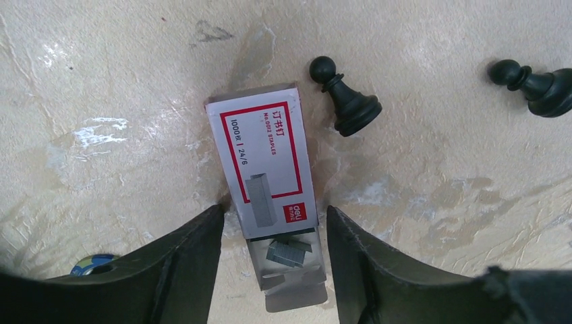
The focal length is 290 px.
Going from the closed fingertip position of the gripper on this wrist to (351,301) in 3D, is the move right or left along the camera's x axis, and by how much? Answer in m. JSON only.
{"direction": "right", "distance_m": 0.027}

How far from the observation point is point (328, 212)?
144 mm

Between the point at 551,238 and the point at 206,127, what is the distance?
21.4 centimetres

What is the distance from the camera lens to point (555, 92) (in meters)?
0.120

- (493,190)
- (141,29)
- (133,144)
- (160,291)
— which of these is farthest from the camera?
(493,190)

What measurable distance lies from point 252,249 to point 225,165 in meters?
0.058

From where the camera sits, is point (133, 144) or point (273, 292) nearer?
point (133, 144)

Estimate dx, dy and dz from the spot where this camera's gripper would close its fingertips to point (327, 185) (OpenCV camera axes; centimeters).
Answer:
(2.7, -1.3, 0.0)

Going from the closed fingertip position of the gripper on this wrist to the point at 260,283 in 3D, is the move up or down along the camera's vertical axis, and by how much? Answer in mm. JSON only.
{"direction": "down", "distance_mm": 44}

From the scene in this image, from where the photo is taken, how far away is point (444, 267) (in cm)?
18.2

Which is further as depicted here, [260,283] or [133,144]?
[260,283]

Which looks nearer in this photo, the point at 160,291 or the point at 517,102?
the point at 160,291

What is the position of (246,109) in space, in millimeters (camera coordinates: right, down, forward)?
(-17, -21, 113)

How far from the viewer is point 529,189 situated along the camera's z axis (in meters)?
0.159

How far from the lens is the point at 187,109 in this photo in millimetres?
126

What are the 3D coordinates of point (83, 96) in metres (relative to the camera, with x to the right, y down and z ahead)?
(-0.087, -0.029, 0.120)

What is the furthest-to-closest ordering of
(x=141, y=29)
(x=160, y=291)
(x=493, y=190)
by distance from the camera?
(x=493, y=190)
(x=141, y=29)
(x=160, y=291)

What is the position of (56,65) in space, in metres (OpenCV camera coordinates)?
(-0.093, -0.039, 0.114)

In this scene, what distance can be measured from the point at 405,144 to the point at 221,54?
9.4 centimetres

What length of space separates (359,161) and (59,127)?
0.137 metres

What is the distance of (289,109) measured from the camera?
0.374ft

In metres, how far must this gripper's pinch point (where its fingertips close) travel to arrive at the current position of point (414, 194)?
0.075

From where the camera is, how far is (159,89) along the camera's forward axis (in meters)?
0.121

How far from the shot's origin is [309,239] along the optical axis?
16.2 cm

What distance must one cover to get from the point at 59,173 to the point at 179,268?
0.311 ft

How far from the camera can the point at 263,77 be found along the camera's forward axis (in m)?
0.123

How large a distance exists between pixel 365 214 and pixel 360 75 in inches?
2.93
